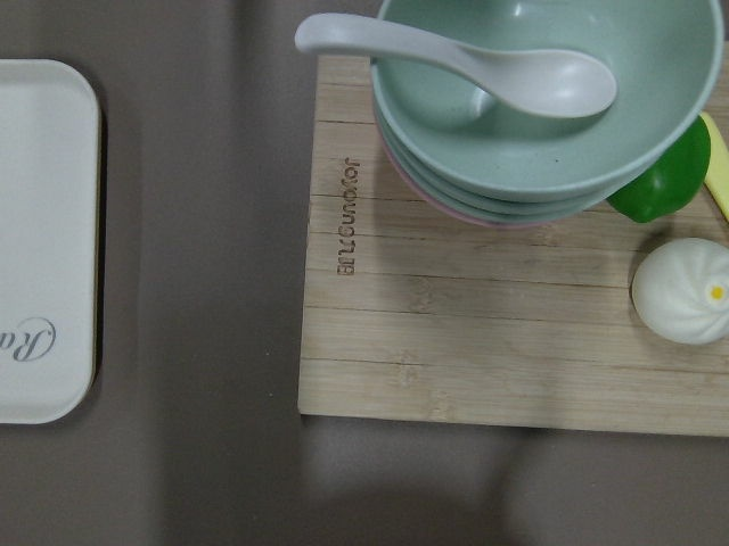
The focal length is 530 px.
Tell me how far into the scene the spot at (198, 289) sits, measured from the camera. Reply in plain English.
It's 33.1cm away.
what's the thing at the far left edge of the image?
It's a white rectangular tray with rounded corners.
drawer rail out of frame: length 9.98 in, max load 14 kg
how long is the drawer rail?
9.98 in
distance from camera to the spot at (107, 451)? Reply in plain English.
Depth: 32.8cm.
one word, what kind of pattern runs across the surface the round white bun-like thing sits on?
Woodgrain
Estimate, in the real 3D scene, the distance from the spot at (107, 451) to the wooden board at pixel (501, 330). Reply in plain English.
Roughly 25.4cm in a straight line.
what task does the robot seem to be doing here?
It seems to be handling or tidying tableware and toy food on a table.
